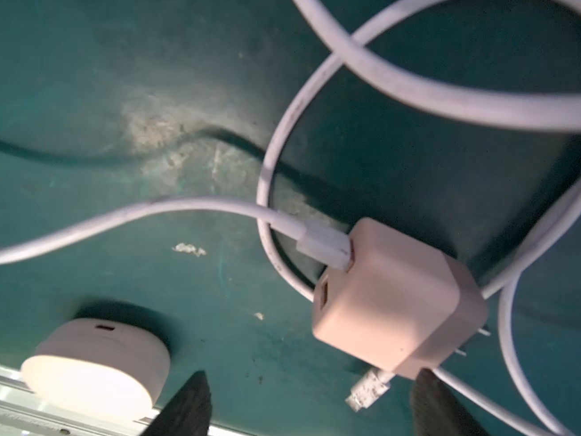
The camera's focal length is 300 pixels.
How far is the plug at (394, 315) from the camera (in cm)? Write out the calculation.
Actual span ≈ 4.2 cm
Edge pixels: (371, 364), (428, 245)
Span in pixels = √((428 - 371)² + (364 - 245)²) = 132 px
Distance from the camera = focal length · actual span / span in pixels = 300 · 4.2 / 132 = 9.5 cm
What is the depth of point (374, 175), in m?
0.103
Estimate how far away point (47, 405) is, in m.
0.192
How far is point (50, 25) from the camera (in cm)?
9.0
